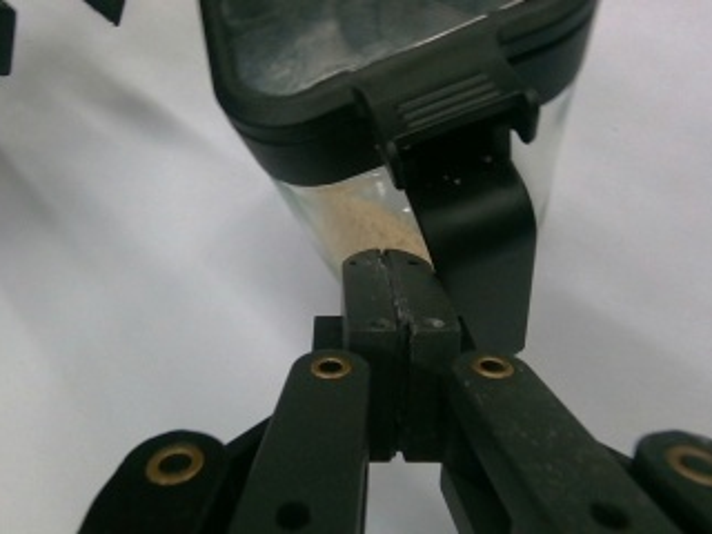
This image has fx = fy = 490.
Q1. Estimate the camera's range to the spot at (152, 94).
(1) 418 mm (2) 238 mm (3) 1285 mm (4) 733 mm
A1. (2)

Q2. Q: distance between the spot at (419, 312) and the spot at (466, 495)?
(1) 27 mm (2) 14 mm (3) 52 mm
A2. (1)

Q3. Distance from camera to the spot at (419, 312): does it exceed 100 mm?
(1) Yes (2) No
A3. (2)

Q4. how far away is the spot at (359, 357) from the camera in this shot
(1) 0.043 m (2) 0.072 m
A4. (2)

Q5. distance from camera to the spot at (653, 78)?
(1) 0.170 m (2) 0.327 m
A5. (1)

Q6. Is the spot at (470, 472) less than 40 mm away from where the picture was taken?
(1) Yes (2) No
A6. (2)

